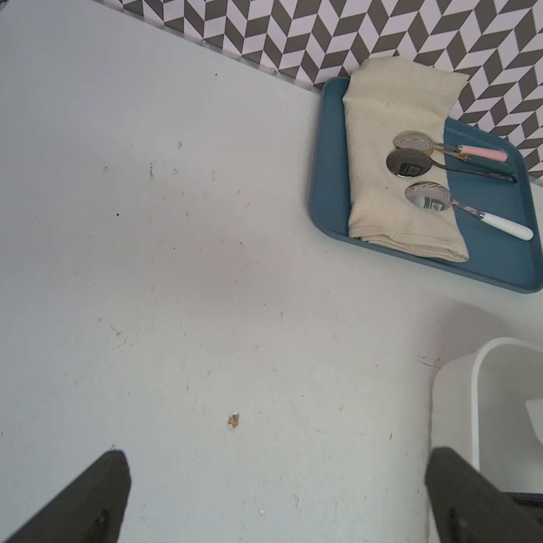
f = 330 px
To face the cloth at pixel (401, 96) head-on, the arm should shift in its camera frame up.
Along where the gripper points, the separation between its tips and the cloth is forty centimetres.
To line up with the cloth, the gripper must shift right.
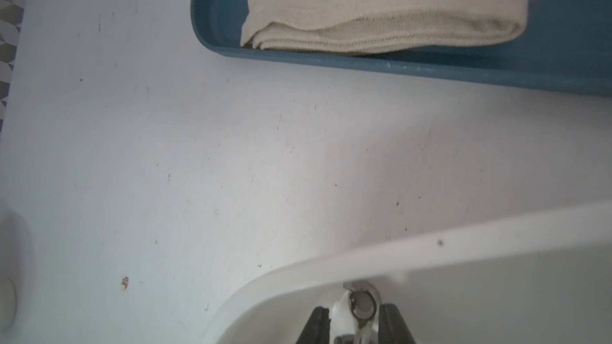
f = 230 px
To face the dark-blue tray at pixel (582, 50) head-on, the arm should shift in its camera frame up.
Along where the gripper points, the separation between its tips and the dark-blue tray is three centimetres.
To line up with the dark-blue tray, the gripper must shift right.
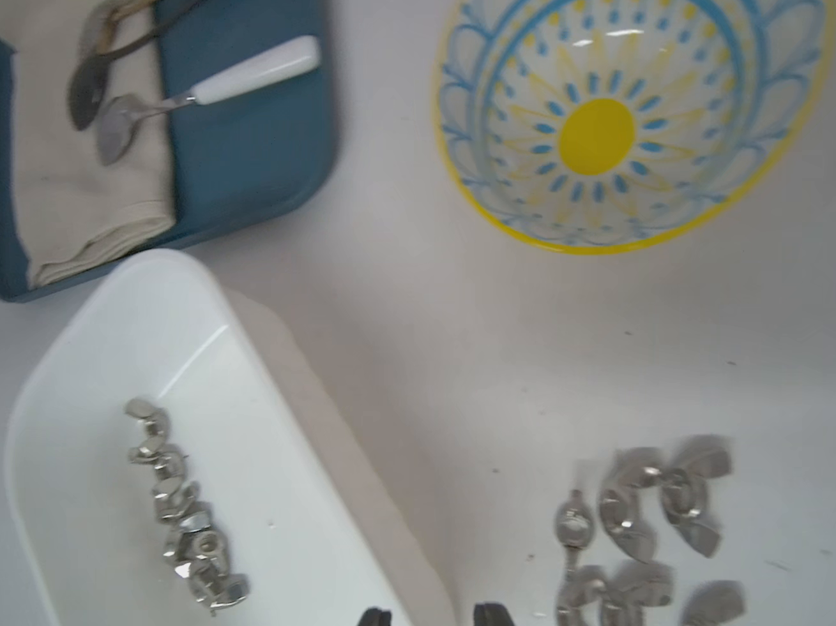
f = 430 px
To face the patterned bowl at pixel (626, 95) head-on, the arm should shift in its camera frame up.
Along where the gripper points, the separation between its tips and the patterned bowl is fifteen centimetres.
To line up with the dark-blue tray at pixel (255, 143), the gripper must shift left.
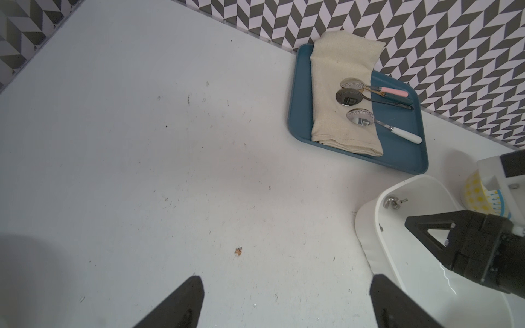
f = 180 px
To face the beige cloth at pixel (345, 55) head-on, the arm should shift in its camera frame up.
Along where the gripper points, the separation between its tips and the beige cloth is thirty-nine centimetres.
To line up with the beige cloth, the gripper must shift right.
